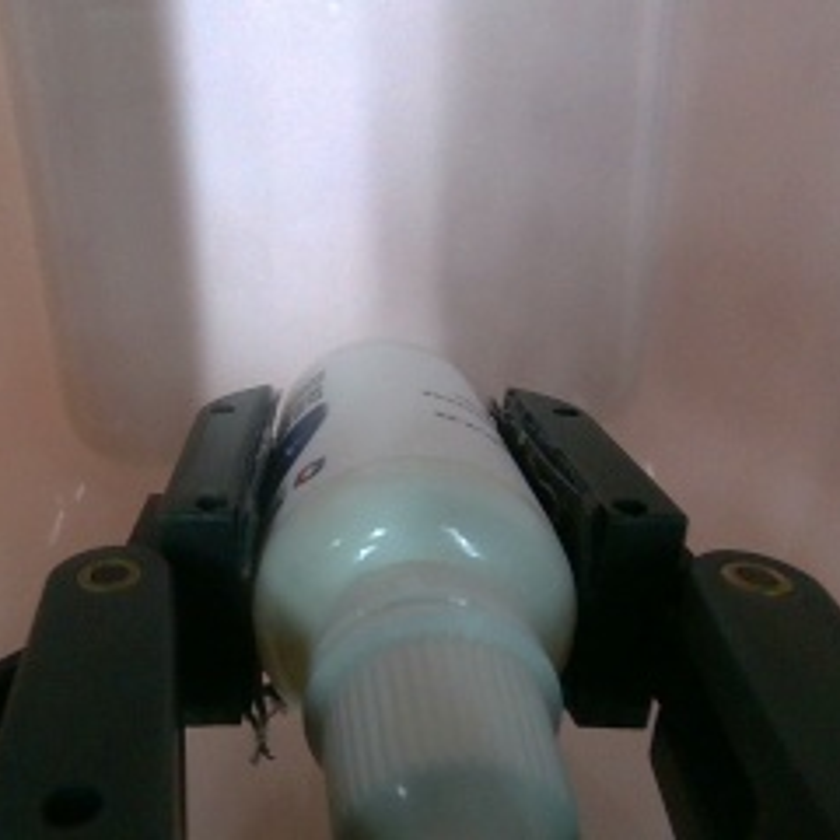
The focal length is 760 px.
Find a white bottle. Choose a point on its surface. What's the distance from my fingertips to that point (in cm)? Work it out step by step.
Where the fingertips would meet: at (370, 463), depth ≈ 11.2 cm
White bottle: at (411, 586), depth ≈ 6.6 cm
Forward = object depth - fingertip depth = 6.6 - 11.2 = -4.6 cm
Right of the fingertips ≈ 0.0 cm
Down from the fingertips ≈ 0.8 cm
Total distance = √(forward² + right² + down²) = √((-4.6)² + 0.0² + 0.8²) = 4.7 cm
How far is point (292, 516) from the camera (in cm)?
7.6
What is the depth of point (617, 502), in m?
0.076
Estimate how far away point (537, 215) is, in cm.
17.5
